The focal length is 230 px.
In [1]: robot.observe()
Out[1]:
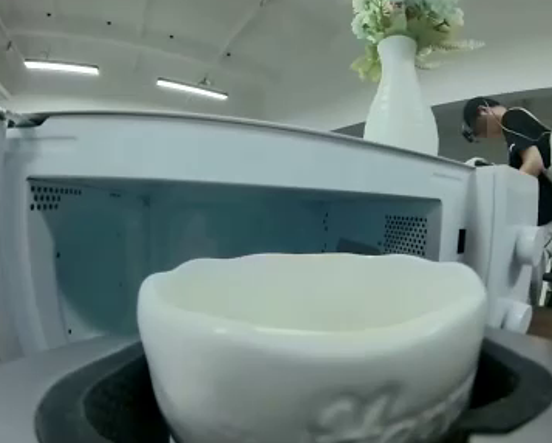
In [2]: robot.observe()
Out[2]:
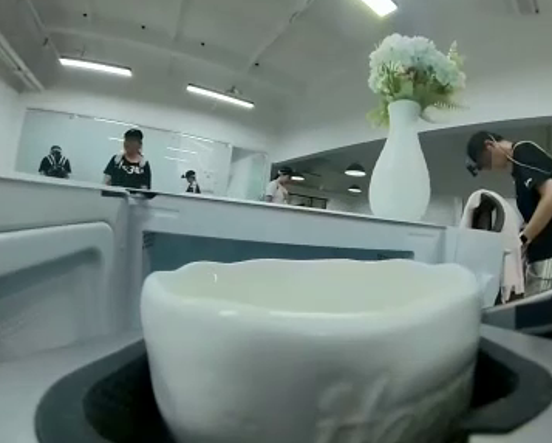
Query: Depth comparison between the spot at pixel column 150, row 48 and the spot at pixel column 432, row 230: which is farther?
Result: the spot at pixel column 150, row 48
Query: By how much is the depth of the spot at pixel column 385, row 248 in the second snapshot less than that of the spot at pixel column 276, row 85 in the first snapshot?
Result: 4.34 m
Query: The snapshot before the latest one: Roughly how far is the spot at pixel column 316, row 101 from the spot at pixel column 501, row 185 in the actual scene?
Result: 4.06 m
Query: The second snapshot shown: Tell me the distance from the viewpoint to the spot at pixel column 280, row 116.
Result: 5.43 m
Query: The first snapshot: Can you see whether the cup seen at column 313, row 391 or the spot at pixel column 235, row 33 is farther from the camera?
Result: the spot at pixel column 235, row 33
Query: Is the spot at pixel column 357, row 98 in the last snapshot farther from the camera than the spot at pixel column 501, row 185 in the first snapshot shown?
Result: yes
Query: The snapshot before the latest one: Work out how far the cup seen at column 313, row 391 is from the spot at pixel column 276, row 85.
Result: 5.39 m
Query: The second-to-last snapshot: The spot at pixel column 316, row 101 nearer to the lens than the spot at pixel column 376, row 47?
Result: no
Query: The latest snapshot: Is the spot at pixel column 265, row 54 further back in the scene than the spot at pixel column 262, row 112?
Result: no
